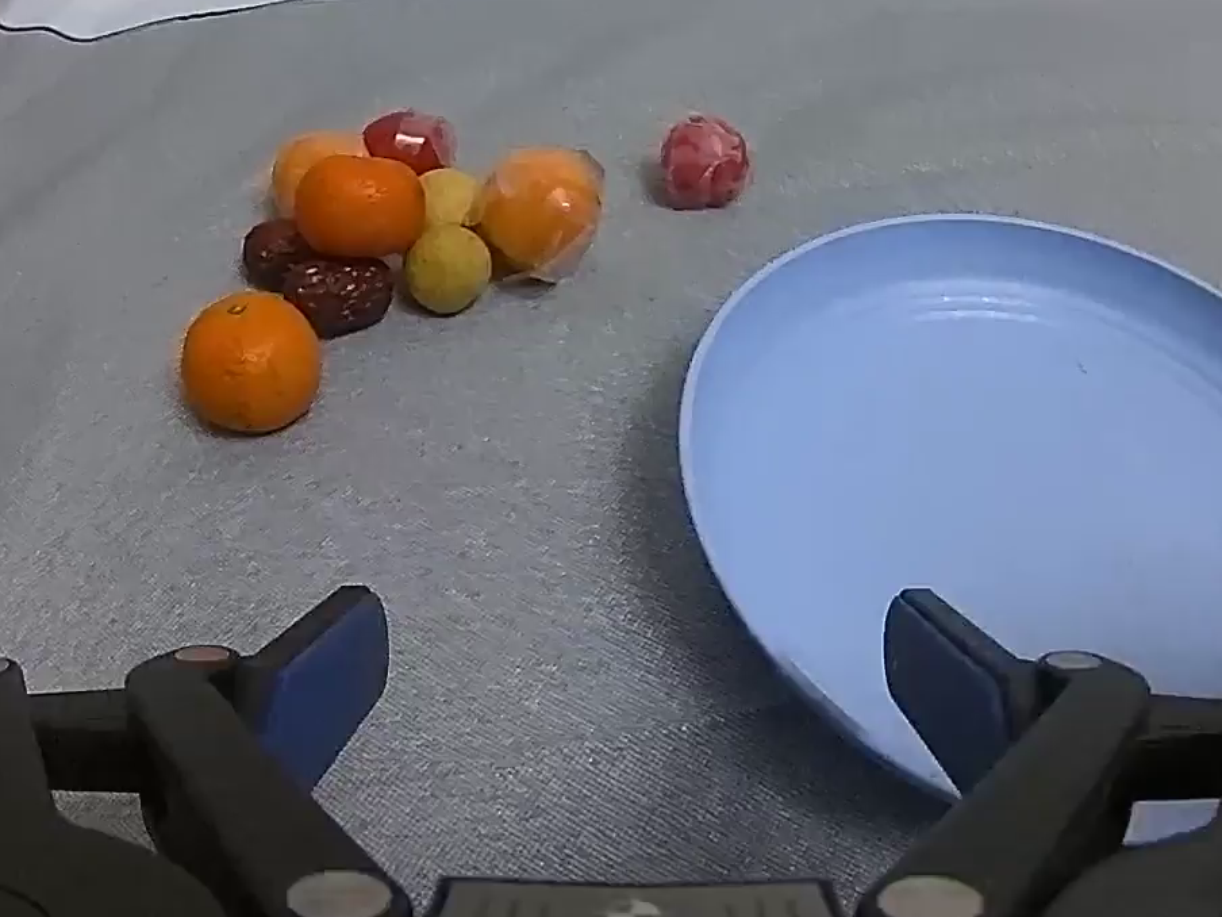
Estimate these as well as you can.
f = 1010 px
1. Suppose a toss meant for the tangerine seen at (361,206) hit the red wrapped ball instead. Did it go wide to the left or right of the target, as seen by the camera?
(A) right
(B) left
A
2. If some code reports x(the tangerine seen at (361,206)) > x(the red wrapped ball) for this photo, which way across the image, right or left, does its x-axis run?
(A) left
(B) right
A
